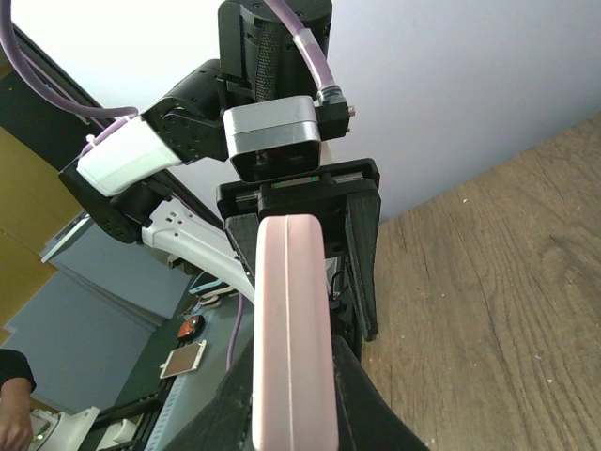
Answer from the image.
Q1. For this image, determine the depth of the spot at <290, 48>. [inches] Number only.
A1. 8.7

Q2. What's the distance from my viewpoint to the spot at <352, 256> in inches? Number only.
A2. 7.8

Q3. What is the range offset of the spot at <91, 331> behind the spot at <493, 174> in inches? Number only.
A3. 100.5

Q4. What distance separates the spot at <290, 48> from the spot at <493, 174> in inches? Number only.
A4. 20.1

Q5. Is the spot at <585, 194> nearer than 30 inches to the camera or not?
A5. Yep.

Q6. Can you see whether the spot at <385, 350> or the spot at <275, 436> is farther from the camera?
A6. spot at <385, 350>

Q7. Can you estimate how far the spot at <91, 331> is from the spot at <585, 194> in inches? Number only.
A7. 141.5

